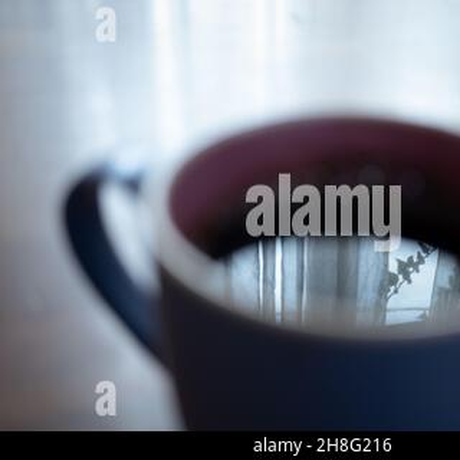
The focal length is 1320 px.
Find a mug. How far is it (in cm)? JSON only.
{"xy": [341, 361], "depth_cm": 24.2}
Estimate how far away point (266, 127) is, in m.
0.291
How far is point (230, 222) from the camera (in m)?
0.288
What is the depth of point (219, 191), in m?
0.285
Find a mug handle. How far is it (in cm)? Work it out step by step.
Position in the image: (104, 252)
Edges: (84, 176), (153, 354)
Apparent size = sqrt((153 - 84)**2 + (354 - 176)**2) = 191 px
Physical size ~ 4.2 cm
Distance from the camera = focal length * physical size / apparent size = 1320 * 4.2 / 191 = 29.0 cm
